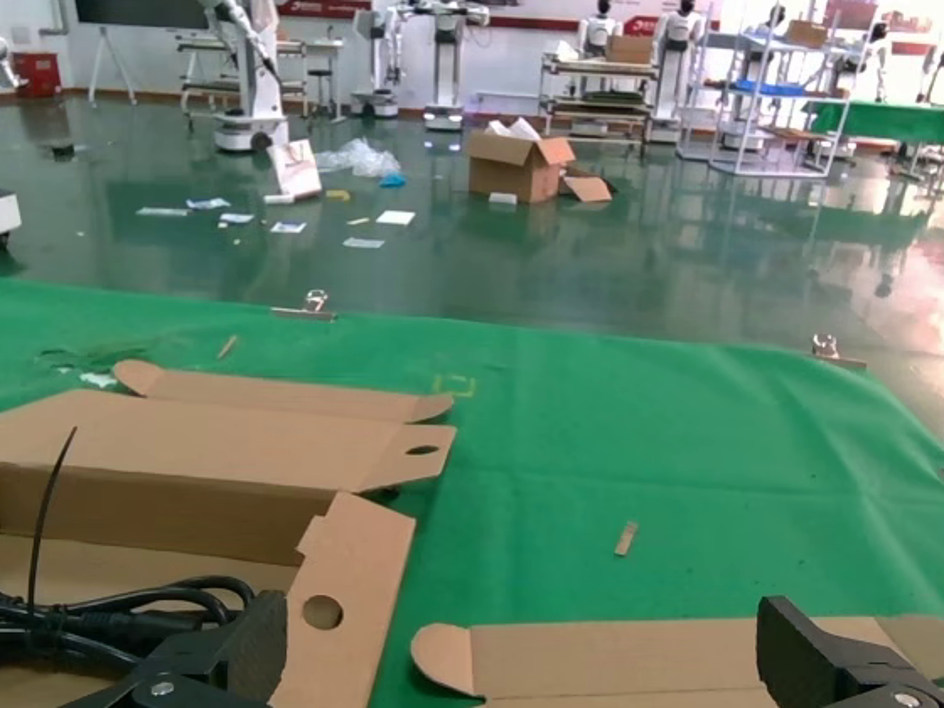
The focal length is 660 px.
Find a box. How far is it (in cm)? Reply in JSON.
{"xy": [521, 167], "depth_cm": 409.7}
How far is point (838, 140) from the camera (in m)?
5.054
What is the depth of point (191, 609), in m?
0.365
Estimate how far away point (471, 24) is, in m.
5.781
